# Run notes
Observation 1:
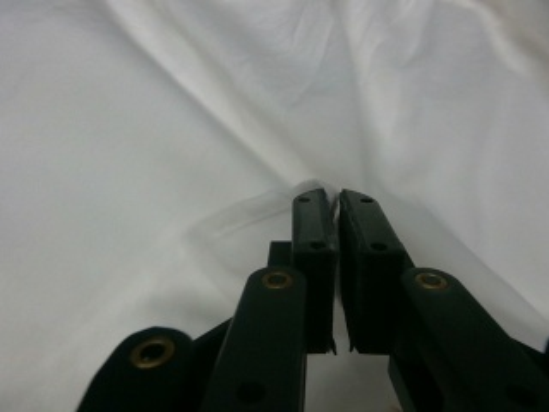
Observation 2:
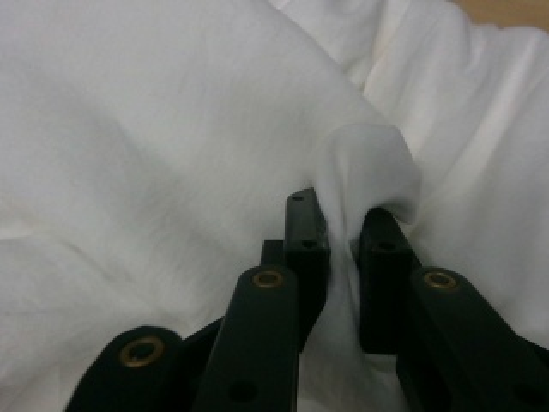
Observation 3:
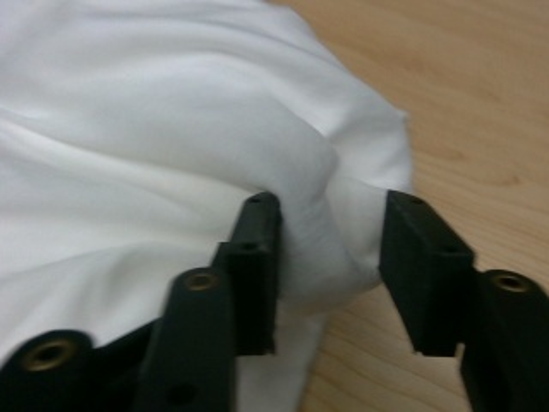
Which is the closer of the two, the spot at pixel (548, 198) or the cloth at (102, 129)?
the cloth at (102, 129)
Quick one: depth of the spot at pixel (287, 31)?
approx. 0.167 meters
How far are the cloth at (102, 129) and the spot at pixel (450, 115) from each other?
approx. 0.203 meters
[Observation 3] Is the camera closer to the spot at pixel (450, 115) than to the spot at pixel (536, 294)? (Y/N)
N
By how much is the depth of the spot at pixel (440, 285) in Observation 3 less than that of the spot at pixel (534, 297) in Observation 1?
0.060 meters
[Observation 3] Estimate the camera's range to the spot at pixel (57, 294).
approx. 0.117 meters
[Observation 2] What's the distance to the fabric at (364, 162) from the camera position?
approx. 0.097 meters
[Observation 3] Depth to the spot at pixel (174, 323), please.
approx. 0.061 meters
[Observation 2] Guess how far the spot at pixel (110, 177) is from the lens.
approx. 0.143 meters
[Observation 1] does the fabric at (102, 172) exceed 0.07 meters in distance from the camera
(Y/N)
Y
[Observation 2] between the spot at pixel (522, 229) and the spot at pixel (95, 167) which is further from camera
the spot at pixel (95, 167)
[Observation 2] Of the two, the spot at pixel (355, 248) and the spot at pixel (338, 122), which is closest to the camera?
the spot at pixel (355, 248)
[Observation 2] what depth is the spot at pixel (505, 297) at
approx. 0.095 meters
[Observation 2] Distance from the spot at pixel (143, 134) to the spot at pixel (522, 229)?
approx. 0.138 meters
